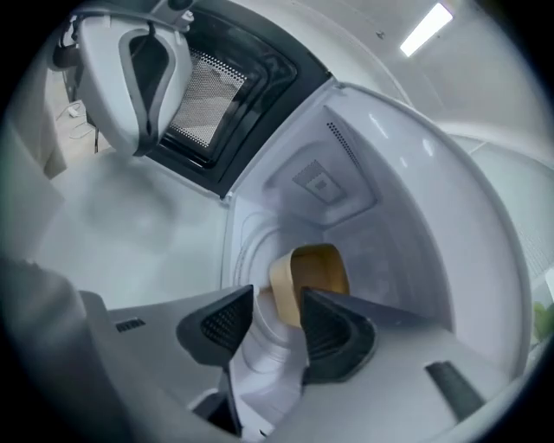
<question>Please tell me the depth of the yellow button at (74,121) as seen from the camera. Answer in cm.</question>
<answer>I can't tell, because I don't see any yellow button.</answer>
<question>i need the depth for the container at (316,272)
Answer in cm.</question>
<answer>About 24.0cm</answer>
